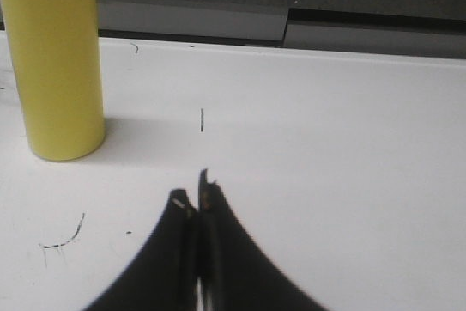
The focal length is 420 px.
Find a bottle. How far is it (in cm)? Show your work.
Location: (52, 46)
Endpoints: (7, 34), (97, 34)
Apparent size = 97 - 7 = 90 px
Actual size ~ 5.9 cm
Depth = focal length * actual size / apparent size = 420 * 5.9 / 90 = 27.5 cm
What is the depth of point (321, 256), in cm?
28.2
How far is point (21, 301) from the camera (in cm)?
24.4
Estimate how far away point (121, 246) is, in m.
0.279
